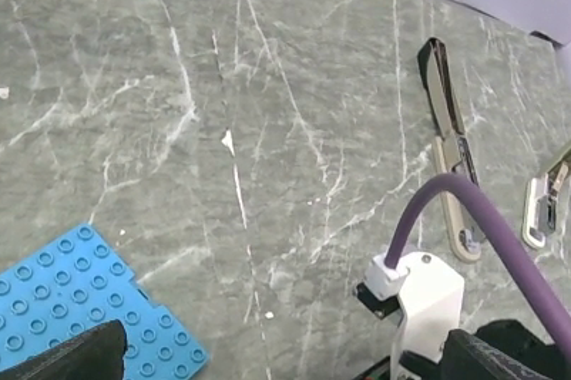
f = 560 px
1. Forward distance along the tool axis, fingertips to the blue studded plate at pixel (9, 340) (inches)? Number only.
3.7
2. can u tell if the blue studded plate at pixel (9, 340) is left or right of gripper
left
